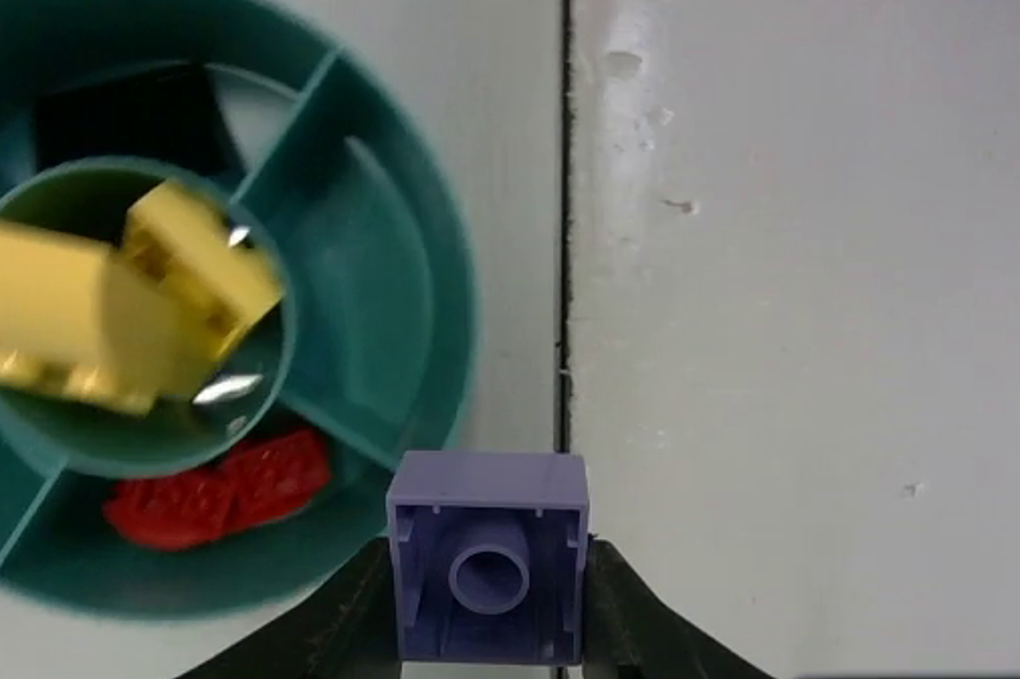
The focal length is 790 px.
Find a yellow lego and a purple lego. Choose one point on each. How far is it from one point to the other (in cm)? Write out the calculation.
Yellow lego: pixel (178, 245), depth ≈ 15.6 cm
Purple lego: pixel (487, 528), depth ≈ 12.3 cm
Gap in the image plane ≈ 8.2 cm
Depth gap = 15.6 − 12.3 = 3.3 cm
Total distance = √(gap in the image plane² + depth gap²) = √(8.2² + 3.3²) = 8.8 cm
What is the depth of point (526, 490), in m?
0.123
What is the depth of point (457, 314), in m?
0.212
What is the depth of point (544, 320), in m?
0.292
